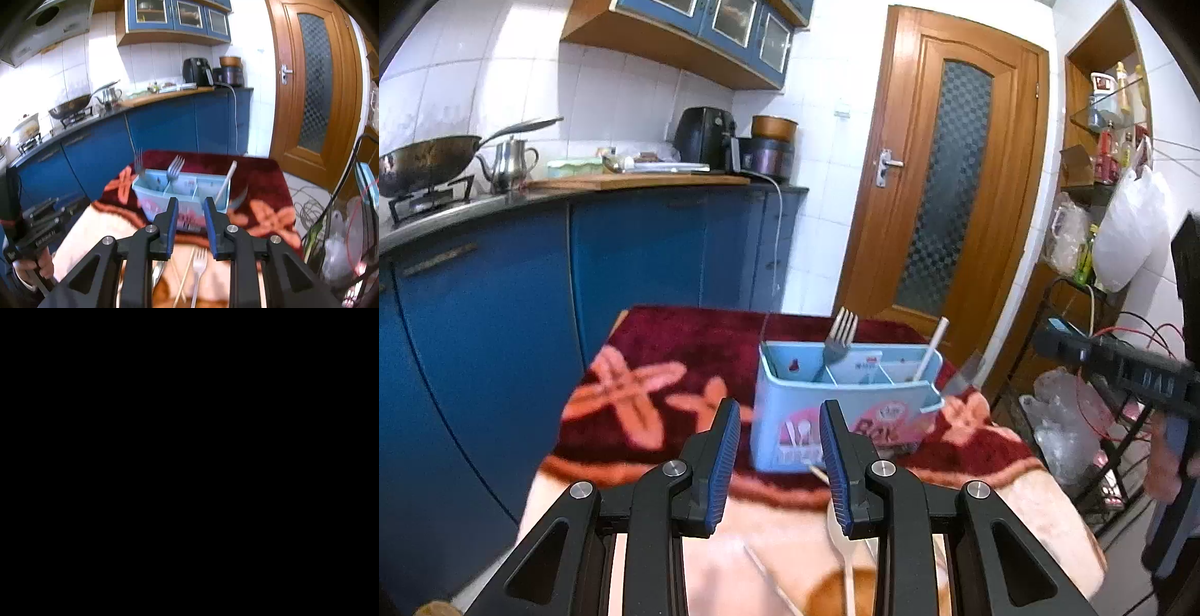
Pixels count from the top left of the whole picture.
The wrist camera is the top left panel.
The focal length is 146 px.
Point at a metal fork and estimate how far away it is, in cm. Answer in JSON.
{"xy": [173, 166], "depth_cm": 30.2}
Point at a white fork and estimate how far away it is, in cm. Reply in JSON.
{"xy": [197, 270], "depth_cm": 21.6}
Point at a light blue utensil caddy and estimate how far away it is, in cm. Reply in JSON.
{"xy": [184, 189], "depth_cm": 31.3}
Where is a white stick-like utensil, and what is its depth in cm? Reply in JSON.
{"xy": [225, 182], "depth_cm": 26.8}
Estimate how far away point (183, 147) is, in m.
1.018
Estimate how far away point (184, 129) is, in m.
0.960
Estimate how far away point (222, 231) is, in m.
0.078
